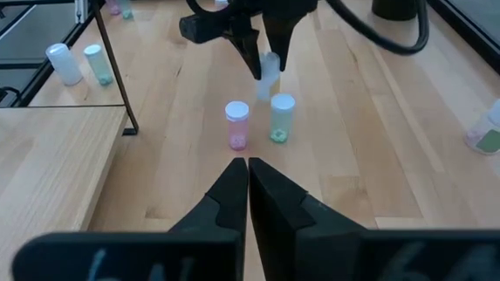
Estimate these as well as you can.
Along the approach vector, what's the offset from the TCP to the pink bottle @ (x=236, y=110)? 20.5 cm
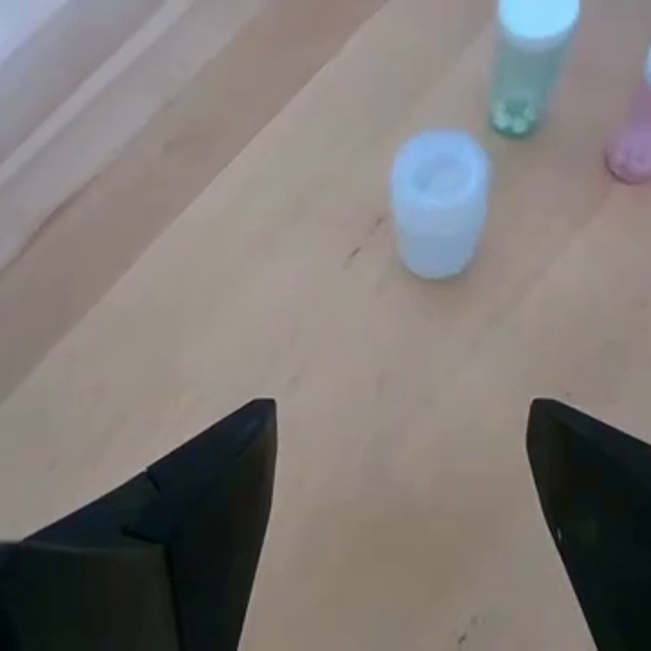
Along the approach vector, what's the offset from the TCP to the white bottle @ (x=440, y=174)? 9.9 cm
